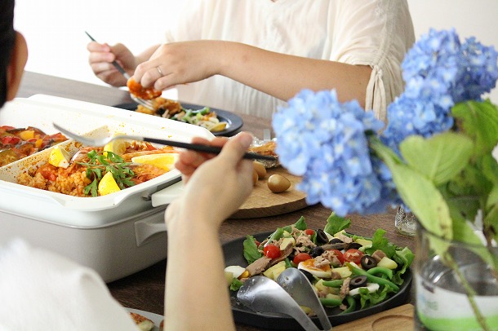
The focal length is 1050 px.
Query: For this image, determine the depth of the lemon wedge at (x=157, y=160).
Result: About 1341 millimeters.
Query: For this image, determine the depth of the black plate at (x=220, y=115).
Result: About 1788 millimeters.
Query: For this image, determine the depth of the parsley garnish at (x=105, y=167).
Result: About 1313 millimeters.
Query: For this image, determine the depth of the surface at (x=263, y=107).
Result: About 2013 millimeters.
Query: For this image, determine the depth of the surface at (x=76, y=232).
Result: About 1181 millimeters.
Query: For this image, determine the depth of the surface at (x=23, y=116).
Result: About 1550 millimeters.
